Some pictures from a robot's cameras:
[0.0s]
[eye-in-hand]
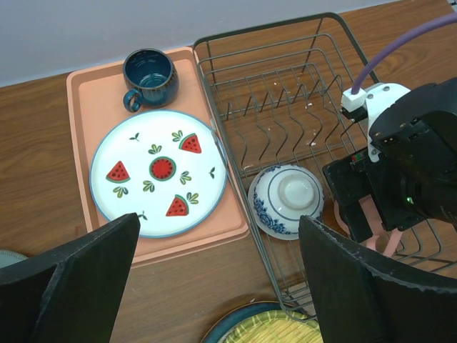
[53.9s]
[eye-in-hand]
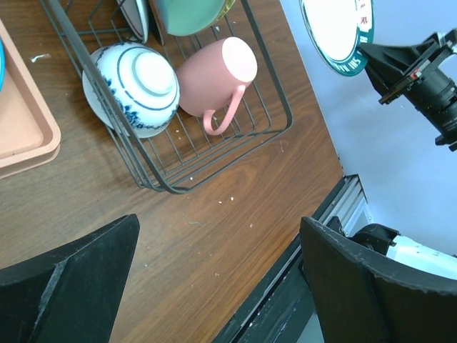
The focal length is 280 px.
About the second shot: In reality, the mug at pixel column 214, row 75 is 8.7 centimetres wide.
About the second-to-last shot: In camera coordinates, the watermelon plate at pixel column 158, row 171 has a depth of 43.3 centimetres.
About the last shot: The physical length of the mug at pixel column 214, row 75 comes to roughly 12.3 centimetres.
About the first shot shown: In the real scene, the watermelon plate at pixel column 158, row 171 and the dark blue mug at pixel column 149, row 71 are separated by 17.5 centimetres, point to point.
